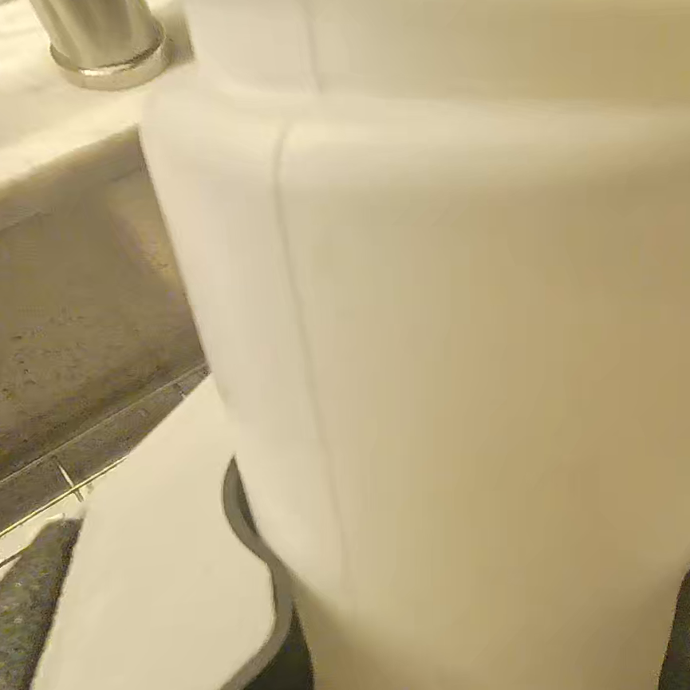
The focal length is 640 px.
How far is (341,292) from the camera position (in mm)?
53

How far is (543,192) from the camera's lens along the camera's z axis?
0.148ft

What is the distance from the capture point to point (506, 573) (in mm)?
63

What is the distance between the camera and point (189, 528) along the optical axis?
0.298ft

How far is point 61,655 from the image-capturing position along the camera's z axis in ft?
0.247

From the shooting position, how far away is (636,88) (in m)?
0.047

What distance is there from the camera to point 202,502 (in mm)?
96
